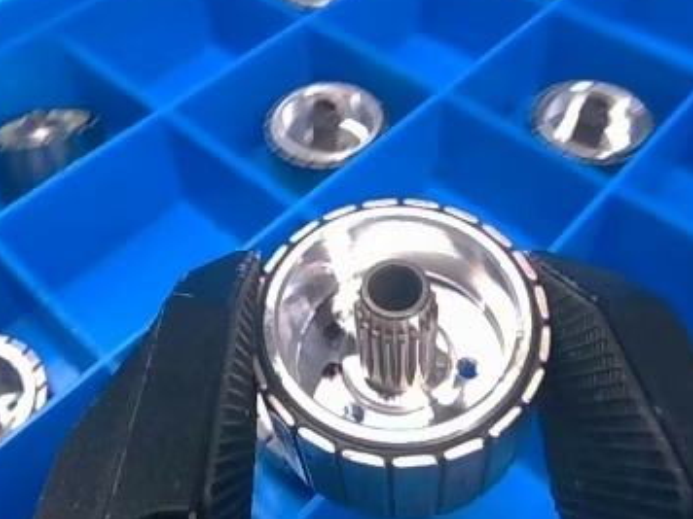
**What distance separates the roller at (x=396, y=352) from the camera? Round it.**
~3 in.

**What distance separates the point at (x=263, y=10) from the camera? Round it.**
~10 in.

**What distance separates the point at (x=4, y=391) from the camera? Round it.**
~7 in.

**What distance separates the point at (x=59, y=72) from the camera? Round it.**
~9 in.

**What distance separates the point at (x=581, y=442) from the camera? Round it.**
~3 in.

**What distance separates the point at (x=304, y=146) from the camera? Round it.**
~9 in.

